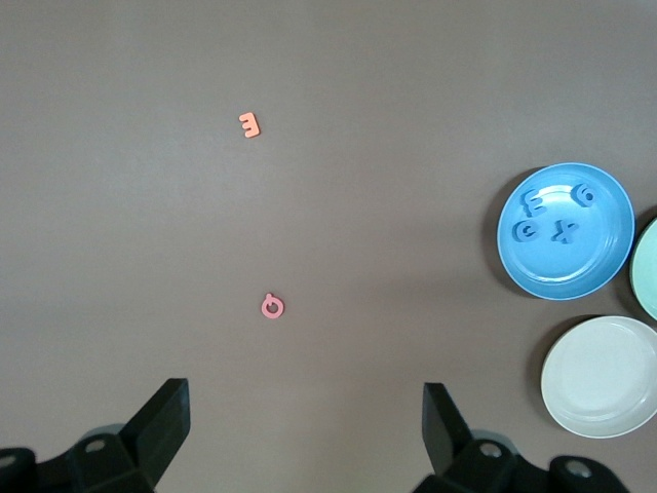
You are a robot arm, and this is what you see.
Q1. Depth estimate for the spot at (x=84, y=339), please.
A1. 61.3 cm.

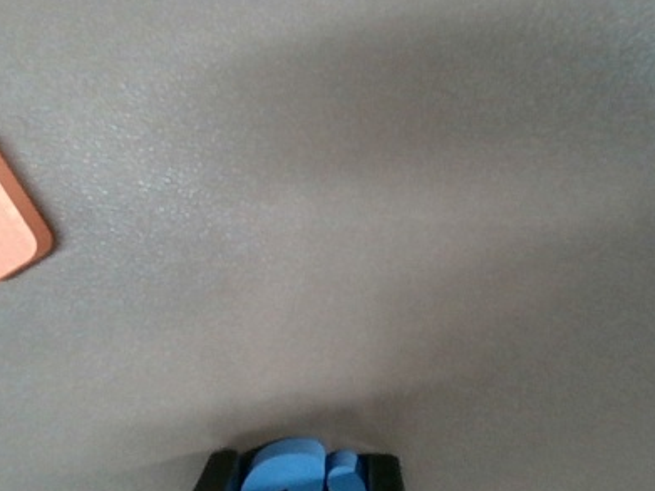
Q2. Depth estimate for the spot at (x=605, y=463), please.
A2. 15.0 cm.

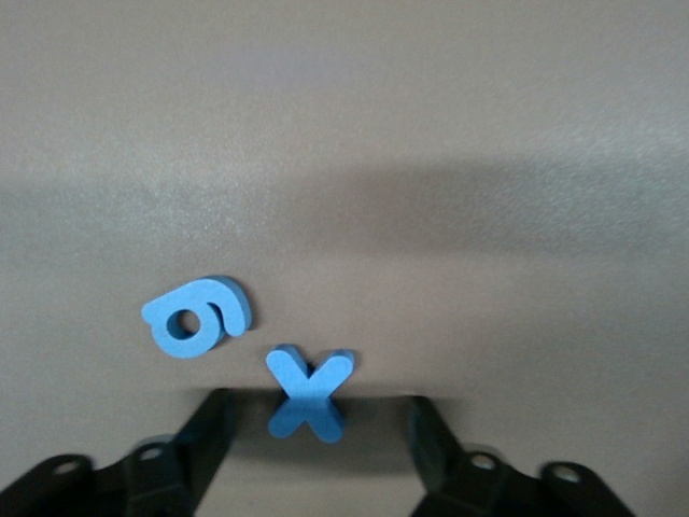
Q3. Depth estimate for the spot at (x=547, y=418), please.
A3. 14.6 cm.

